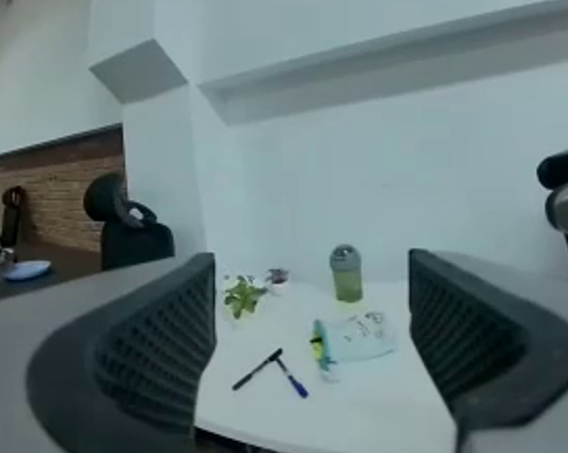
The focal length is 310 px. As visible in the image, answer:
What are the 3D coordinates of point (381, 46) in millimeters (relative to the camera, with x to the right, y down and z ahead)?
(297, -528, 812)

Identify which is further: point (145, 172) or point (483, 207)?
point (145, 172)

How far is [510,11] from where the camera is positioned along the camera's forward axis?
0.566 m

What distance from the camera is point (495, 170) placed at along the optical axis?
825mm

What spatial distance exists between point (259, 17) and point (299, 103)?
0.329 metres

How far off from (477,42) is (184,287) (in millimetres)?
1039

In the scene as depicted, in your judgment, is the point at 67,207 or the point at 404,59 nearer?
the point at 404,59

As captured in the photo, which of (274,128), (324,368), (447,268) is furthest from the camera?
(274,128)

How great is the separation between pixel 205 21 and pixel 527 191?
1220 millimetres

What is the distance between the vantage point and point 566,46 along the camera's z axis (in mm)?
614

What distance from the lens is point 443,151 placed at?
876mm

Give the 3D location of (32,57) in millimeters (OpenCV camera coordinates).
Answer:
(-1852, -1022, 1730)

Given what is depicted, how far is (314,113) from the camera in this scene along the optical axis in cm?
102.5

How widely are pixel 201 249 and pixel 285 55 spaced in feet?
2.361

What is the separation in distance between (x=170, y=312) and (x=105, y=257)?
1343 millimetres

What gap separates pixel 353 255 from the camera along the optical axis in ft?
2.861

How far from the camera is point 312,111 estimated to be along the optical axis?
102.8cm

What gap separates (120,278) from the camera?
0.264ft

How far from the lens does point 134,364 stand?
0.068 metres

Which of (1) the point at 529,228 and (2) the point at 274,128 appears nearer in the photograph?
(1) the point at 529,228

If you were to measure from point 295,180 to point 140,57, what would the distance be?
2.307ft

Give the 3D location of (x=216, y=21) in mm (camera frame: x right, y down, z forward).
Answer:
(-259, -693, 933)

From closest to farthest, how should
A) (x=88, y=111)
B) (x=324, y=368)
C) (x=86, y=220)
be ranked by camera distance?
(x=324, y=368) < (x=88, y=111) < (x=86, y=220)
